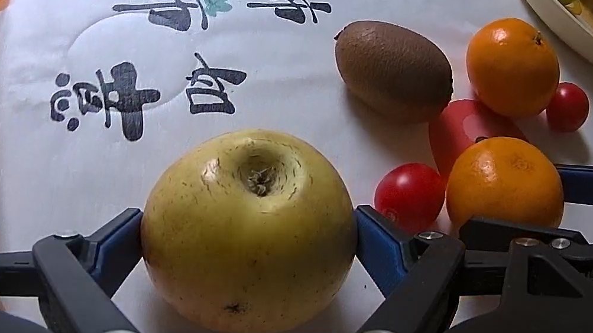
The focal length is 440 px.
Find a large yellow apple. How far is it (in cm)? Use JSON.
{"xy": [248, 229], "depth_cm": 11.3}
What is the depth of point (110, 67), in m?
0.218
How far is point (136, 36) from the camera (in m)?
0.233
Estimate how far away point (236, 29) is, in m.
0.245
